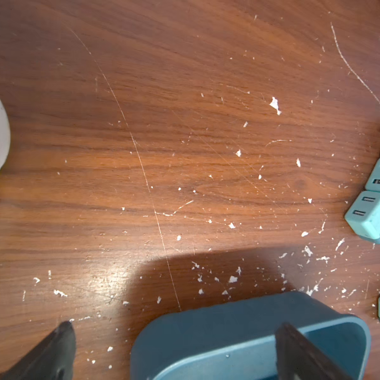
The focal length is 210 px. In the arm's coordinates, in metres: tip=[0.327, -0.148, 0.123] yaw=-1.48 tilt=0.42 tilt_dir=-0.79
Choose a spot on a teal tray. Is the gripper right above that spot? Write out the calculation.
Teal tray: pixel (230, 331)
Where the gripper would land: (135, 237)
Offset right in the picture ≈ 0.067 m
Offset up in the picture ≈ -0.068 m
Picture right, in the arm's axes = (cos(yaw), sin(yaw)) = (cos(-1.48), sin(-1.48)) = (0.091, -0.996)
Picture up, in the arm's axes = (-sin(yaw), cos(yaw)) = (0.996, 0.091)
Move = offset right × picture right + offset up × picture up = 0.067 × (0.091, -0.996) + (-0.068) × (0.996, 0.091) = (-0.062, -0.073) m
Goal = tip + move = (0.327, -0.148) + (-0.062, -0.073) = (0.265, -0.221) m
Length of the move = √((-0.062)² + (-0.073)²) = 0.096 m
Lined up (within 0.02 m)? 0.096 ≥ 0.02, so no
